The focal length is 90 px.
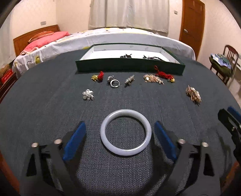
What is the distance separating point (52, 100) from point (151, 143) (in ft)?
0.661

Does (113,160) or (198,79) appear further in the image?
(198,79)

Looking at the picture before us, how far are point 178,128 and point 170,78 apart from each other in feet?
0.450

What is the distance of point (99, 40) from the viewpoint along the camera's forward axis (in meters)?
0.528

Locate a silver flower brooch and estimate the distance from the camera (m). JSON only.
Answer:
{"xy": [88, 94], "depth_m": 0.164}

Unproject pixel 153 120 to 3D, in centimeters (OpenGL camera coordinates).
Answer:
(5.0, -3.6, -13.4)

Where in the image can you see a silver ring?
(114, 83)

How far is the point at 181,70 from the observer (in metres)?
0.236

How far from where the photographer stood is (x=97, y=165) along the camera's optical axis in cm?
8.7

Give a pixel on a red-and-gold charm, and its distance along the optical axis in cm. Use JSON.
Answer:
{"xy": [97, 76], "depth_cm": 20.7}

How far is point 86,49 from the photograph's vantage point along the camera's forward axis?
0.520 m

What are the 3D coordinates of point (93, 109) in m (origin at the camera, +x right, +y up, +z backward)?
(-0.044, -0.021, -0.149)

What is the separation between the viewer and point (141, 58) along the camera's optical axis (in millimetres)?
317

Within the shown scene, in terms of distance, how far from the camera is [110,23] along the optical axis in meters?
1.415

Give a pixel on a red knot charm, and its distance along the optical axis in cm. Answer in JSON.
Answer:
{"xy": [164, 74], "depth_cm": 21.8}

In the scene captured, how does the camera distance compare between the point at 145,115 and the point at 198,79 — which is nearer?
the point at 145,115

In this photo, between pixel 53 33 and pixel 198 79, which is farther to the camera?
pixel 53 33

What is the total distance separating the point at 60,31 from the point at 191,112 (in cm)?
260.8

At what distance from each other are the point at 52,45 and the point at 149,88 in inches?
32.14

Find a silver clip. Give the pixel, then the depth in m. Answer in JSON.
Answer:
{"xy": [129, 79], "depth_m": 0.197}

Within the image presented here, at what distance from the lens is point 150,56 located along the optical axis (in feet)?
1.095

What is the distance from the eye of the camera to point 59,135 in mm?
110

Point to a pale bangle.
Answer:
(125, 152)
